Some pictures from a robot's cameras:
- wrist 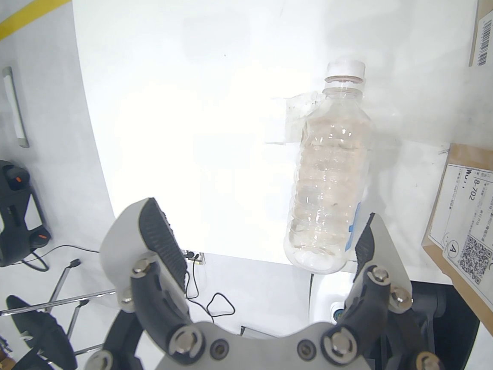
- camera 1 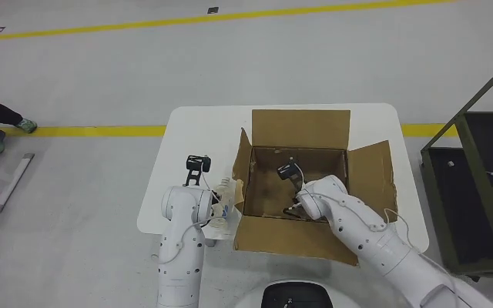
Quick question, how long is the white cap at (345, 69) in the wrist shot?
2.8 centimeters
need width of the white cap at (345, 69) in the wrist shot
1.9 centimeters
